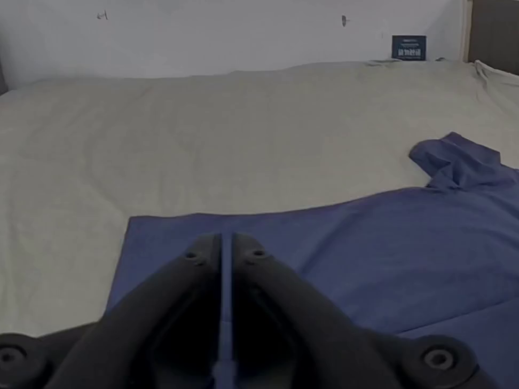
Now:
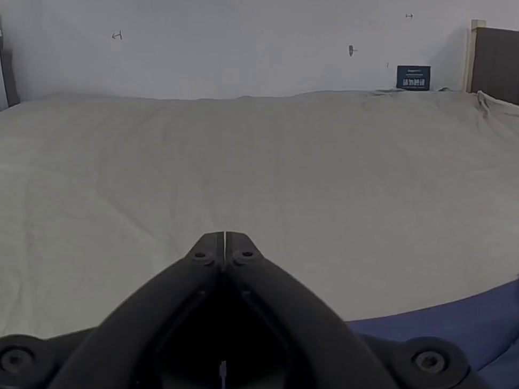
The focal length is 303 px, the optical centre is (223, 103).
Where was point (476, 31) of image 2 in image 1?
[472, 0]
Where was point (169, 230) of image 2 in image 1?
[157, 216]
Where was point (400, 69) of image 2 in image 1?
[395, 39]
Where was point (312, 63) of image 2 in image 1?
[304, 35]
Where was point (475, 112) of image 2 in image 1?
[474, 83]
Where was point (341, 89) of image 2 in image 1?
[335, 61]
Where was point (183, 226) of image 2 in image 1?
[172, 211]
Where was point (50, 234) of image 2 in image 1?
[35, 227]
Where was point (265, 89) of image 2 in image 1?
[257, 64]
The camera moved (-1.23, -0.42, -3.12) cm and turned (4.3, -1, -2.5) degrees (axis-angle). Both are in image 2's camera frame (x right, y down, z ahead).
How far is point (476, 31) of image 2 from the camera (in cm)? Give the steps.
Same point in image 1: (472, 0)
Lens distortion: too large to triangulate
Depth ≈ 99.5 cm
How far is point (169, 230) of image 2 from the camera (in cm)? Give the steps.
Same point in image 1: (157, 216)
Lens distortion: too large to triangulate
Depth ≈ 41.3 cm
